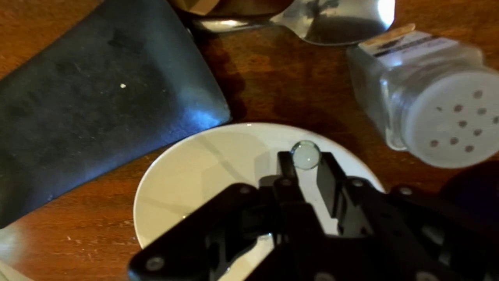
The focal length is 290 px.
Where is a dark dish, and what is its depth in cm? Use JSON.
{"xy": [97, 101], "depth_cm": 21.7}
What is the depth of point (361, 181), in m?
0.129
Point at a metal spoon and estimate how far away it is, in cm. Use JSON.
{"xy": [331, 20], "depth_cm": 16.9}
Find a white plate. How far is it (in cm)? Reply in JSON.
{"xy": [202, 137], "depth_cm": 20.6}
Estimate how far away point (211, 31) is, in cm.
19.1
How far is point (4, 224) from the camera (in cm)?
29.3
